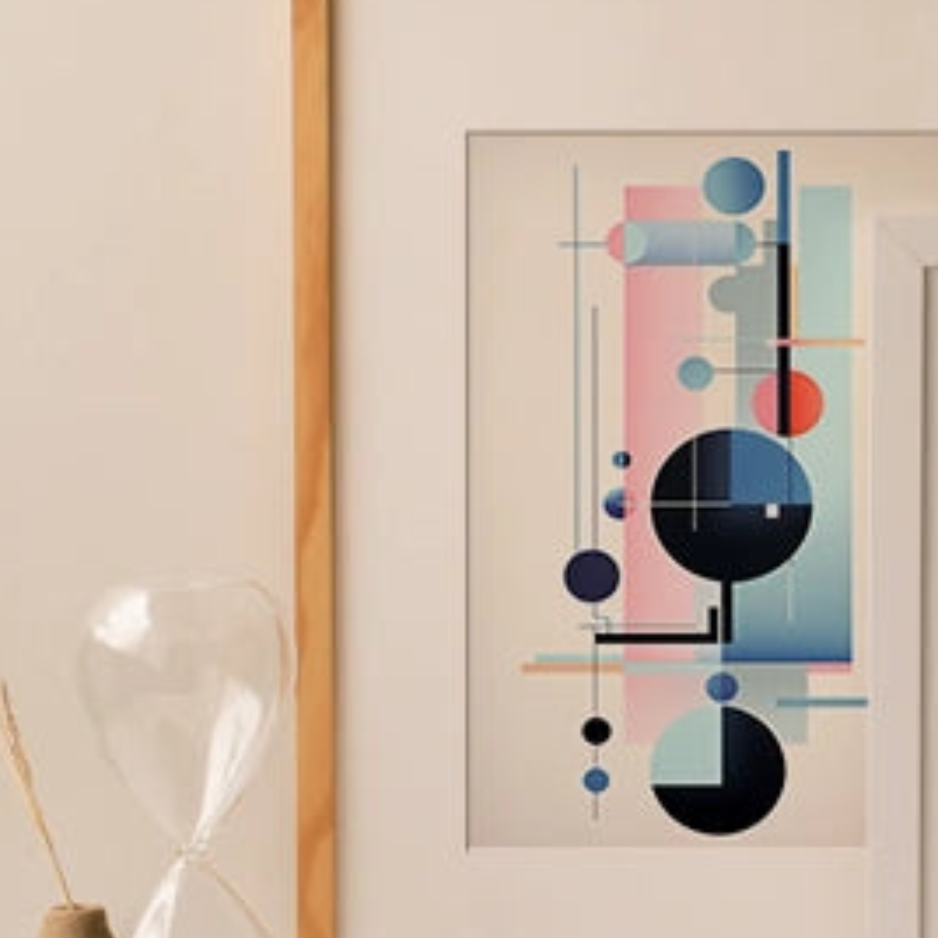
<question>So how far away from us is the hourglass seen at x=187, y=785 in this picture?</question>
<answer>Maybe 136.0 cm.</answer>
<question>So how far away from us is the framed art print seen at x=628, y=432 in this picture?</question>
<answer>Maybe 143.4 cm.</answer>
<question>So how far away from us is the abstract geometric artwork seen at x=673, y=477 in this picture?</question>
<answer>Maybe 143.2 cm.</answer>
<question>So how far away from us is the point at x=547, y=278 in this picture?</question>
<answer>Maybe 143.6 cm.</answer>
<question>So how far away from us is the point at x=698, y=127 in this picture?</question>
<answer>Maybe 142.9 cm.</answer>
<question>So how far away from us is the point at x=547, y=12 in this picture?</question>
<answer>Maybe 143.0 cm.</answer>
